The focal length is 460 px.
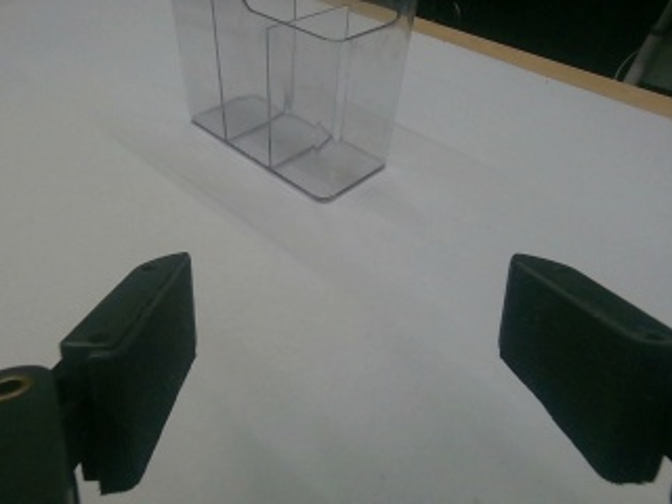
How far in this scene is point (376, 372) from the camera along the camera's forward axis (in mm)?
179

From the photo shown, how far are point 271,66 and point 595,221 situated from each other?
0.194 meters

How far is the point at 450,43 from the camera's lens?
1.619 ft

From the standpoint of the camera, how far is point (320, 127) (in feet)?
0.729

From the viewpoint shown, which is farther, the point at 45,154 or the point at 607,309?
the point at 45,154

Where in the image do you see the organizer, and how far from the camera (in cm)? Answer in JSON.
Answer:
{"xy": [295, 85], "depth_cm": 21.7}

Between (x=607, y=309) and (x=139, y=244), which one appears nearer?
(x=607, y=309)

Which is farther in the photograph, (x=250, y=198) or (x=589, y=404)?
(x=250, y=198)

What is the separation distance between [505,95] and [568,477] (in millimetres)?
300

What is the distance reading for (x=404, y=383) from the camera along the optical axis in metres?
0.177

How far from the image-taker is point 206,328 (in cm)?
18.4

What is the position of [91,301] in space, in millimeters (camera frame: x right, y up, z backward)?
(-105, -21, -187)

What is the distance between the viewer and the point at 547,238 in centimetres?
25.0

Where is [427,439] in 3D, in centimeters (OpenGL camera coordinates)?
(3.1, -6.5, -16.2)

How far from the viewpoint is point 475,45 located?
1.646 ft

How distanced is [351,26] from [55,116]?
0.206 m

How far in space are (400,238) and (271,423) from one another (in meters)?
0.117

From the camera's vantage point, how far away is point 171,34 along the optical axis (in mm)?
415
